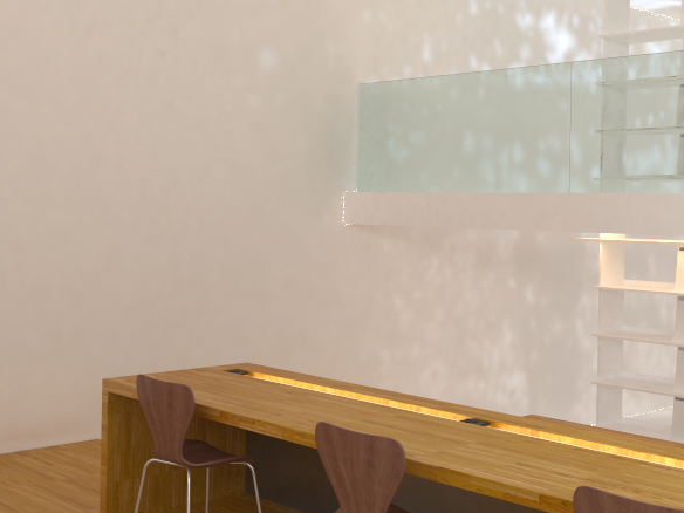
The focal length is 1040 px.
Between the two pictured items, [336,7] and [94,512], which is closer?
[94,512]

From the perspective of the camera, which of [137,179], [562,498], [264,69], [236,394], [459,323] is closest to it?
[562,498]

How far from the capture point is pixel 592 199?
5726 millimetres

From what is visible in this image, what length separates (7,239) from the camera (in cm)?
568

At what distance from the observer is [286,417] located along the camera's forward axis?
3.73 m

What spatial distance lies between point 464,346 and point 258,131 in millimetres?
2581

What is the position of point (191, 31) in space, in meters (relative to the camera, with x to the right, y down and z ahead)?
(-0.92, -1.38, 6.37)

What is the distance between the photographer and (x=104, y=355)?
6.11m

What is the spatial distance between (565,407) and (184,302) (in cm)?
410

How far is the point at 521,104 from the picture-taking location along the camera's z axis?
6217mm

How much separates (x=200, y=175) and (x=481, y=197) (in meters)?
1.74

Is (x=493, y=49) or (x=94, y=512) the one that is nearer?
(x=94, y=512)

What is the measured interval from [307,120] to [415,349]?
6.47 ft

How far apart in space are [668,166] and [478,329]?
3.08m

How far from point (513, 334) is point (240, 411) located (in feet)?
16.7

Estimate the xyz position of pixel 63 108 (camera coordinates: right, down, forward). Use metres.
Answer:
(-1.55, -0.83, 5.85)

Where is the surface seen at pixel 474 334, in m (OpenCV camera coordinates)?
(1.06, 0.62, 8.27)

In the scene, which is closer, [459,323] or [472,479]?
[472,479]

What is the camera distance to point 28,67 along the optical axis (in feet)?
18.7

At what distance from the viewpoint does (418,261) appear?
7802 mm

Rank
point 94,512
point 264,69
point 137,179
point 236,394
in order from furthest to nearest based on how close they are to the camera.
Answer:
point 264,69 > point 137,179 > point 94,512 > point 236,394

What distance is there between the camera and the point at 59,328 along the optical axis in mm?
5907

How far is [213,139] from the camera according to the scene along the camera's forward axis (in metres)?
6.52
